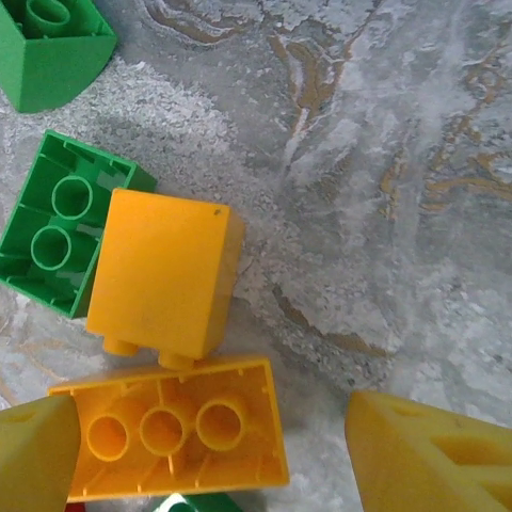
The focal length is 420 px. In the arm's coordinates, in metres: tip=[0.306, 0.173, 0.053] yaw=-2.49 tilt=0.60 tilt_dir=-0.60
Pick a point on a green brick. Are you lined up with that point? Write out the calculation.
Green brick: pixel (63, 235)
Spot straight below the gripper: (227, 396)
Error right in the picture ≈ -0.049 m
Error up in the picture ≈ 0.048 m
Picture right, in the arm's axes = (cos(yaw), sin(yaw)) = (cos(-2.49), sin(-2.49)) = (-0.795, -0.606)
Picture up, in the arm's axes = (-sin(yaw), cos(yaw)) = (0.606, -0.795)
Move = error right · picture right + error up · picture up = -0.049 · (-0.795, -0.606) + 0.048 · (0.606, -0.795) = (0.068, -0.008) m
New position = tip + move = (0.306, 0.173) + (0.068, -0.008) = (0.374, 0.165) m
Distance to move = √(0.068² + (-0.008)²) = 0.068 m
Lined up (within 0.02 m)? 0.068 ≥ 0.02, so no
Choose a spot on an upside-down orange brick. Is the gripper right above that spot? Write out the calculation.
Upside-down orange brick: pixel (175, 427)
Spot straight below the gripper: (227, 396)
Error right in the picture ≈ -0.016 m
Error up in the picture ≈ -0.009 m
Picture right, in the arm's axes = (cos(yaw), sin(yaw)) = (cos(-2.49), sin(-2.49)) = (-0.795, -0.606)
Picture up, in the arm's axes = (-sin(yaw), cos(yaw)) = (0.606, -0.795)
Move = error right · picture right + error up · picture up = -0.016 · (-0.795, -0.606) + (-0.009) · (0.606, -0.795) = (0.007, 0.017) m
New position = tip + move = (0.306, 0.173) + (0.007, 0.017) = (0.313, 0.190) m
Distance to move = √(0.007² + 0.017²) = 0.018 m
Lined up (within 0.02 m)? 0.018 < 0.02, so yes
